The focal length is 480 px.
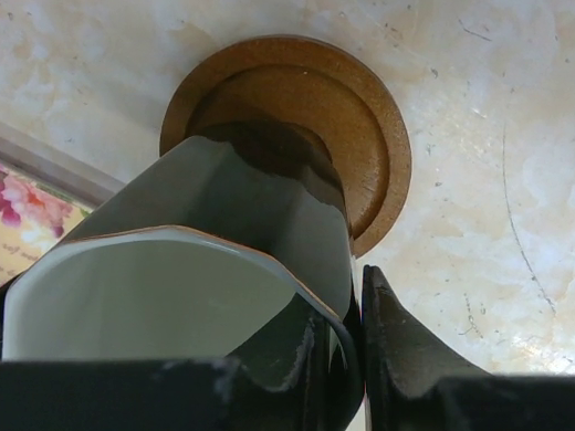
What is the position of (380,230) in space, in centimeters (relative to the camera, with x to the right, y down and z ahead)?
(4.3, 0.7, 21.7)

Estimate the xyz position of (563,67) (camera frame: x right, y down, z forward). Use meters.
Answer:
(0.112, -0.060, 0.182)

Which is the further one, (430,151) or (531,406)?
(430,151)

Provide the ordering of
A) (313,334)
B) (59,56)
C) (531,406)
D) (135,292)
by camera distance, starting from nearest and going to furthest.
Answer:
1. (531,406)
2. (313,334)
3. (135,292)
4. (59,56)

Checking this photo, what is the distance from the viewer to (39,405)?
35mm

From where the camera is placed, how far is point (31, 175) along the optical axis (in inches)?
9.36

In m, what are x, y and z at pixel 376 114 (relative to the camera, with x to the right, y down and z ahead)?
(0.037, -0.041, 0.192)

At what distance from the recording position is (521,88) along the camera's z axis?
18.8 centimetres

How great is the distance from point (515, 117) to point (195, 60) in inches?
5.43

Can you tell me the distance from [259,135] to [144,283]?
0.07 meters

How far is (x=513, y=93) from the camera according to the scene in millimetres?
190

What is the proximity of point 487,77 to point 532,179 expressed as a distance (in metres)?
0.05

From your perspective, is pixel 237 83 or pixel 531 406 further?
pixel 237 83

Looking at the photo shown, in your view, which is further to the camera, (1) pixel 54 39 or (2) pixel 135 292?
(1) pixel 54 39

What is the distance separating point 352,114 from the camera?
0.639ft

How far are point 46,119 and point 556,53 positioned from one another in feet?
0.73

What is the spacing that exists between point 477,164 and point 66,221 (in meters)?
0.20

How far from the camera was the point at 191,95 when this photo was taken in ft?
0.66

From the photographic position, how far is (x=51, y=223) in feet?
0.82

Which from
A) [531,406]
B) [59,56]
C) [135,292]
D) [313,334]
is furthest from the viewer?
[59,56]

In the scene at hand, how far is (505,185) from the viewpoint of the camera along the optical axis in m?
0.21

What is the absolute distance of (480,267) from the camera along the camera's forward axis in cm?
23.0

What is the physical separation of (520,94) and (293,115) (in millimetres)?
95
